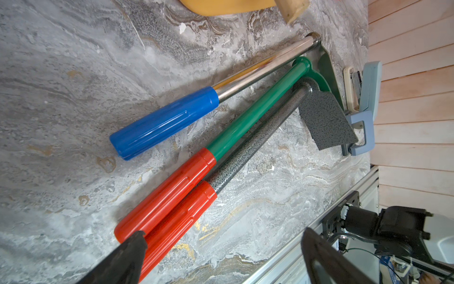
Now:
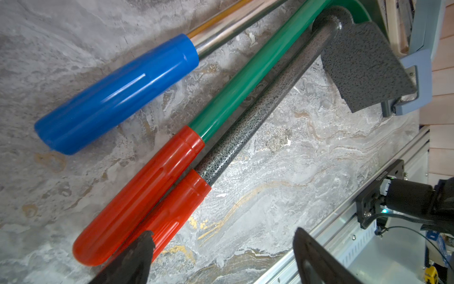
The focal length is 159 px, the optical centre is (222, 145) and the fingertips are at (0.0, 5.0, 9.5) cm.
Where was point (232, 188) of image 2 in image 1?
[229, 200]
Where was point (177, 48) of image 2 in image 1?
[206, 95]
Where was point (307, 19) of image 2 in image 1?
[289, 83]
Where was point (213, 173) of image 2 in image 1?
[220, 185]
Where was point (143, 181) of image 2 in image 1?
[172, 185]
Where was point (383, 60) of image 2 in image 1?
[338, 117]
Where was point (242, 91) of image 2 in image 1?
[244, 126]
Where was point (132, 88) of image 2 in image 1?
[177, 119]
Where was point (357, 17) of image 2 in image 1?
[322, 87]
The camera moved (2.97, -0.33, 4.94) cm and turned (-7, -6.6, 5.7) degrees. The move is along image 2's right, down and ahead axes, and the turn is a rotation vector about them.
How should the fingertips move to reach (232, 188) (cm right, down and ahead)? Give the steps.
Match in image 1: (229, 200)
Lens distortion: small
With the camera's turn undone = (229, 200) rotated by (7, 6.6, -5.7) degrees = (251, 178)
Disparity in x = 251 - 232 = 19 px
Pixels from centre = 251 - 222 = 29 px
Depth = (focal length * move right - pixels from centre * move ahead) / disparity = (159 * 2.97 - 29 * 4.94) / 19 = (472.23 - 143.26) / 19 = 328.97 / 19 = 17.3 cm
Right of the camera ≈ 1.0 cm
Down from the camera ≈ 4.4 cm
Offset = (right, down, depth) - fingertips = (1.0, 4.4, 17.3) - (0.0, 5.0, 9.5) = (1.0, -0.6, 7.8) cm
Between the fingers? no
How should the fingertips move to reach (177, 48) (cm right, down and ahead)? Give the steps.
Match in image 1: (206, 95)
Lens distortion: small
With the camera's turn undone = (206, 95) rotated by (7, 6.6, -5.7) degrees = (218, 74)
Disparity in x = 218 - 177 = 41 px
Pixels from centre = 218 - 222 = -4 px
Depth = (focal length * move right - pixels from centre * move ahead) / disparity = (159 * 2.97 - (-4) * 4.94) / 41 = (472.23 - (-19.76)) / 41 = 491.99 / 41 = 12.0 cm
Right of the camera ≈ -3.4 cm
Down from the camera ≈ -6.8 cm
Offset = (right, down, depth) - fingertips = (-3.4, -6.8, 12.0) - (0.0, 5.0, 9.5) = (-3.4, -11.8, 2.5) cm
Between the fingers? no
